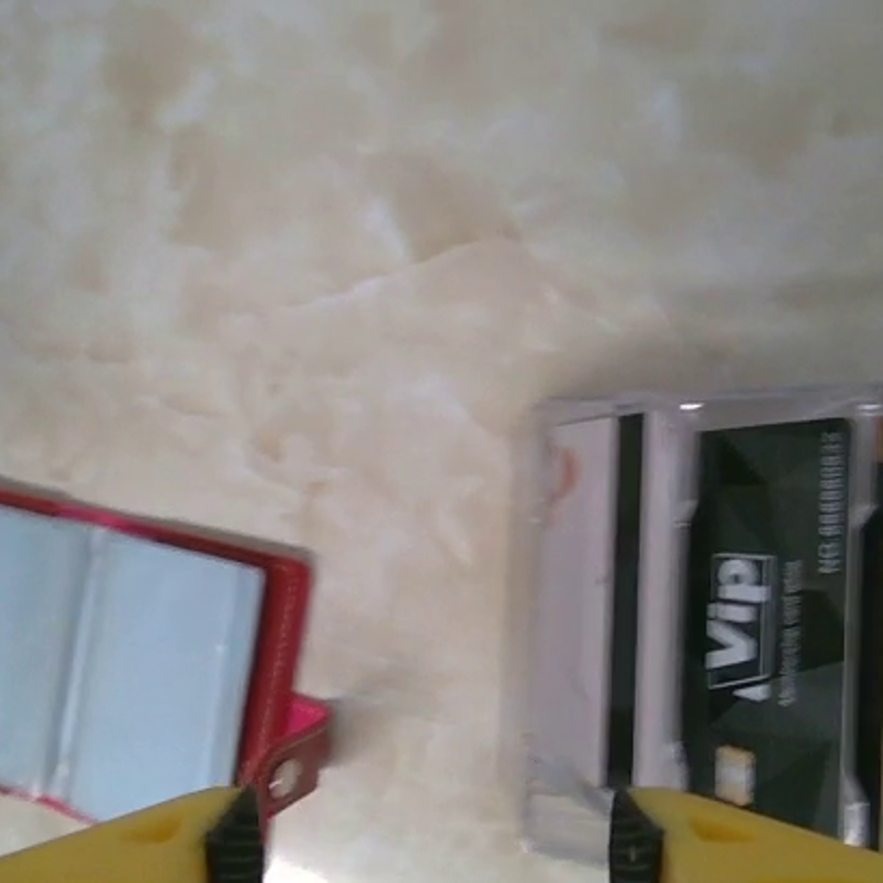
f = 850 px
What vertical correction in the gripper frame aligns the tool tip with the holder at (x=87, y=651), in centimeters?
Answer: down 9.2 centimeters
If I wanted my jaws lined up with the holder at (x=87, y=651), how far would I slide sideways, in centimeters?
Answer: left 11.4 centimeters
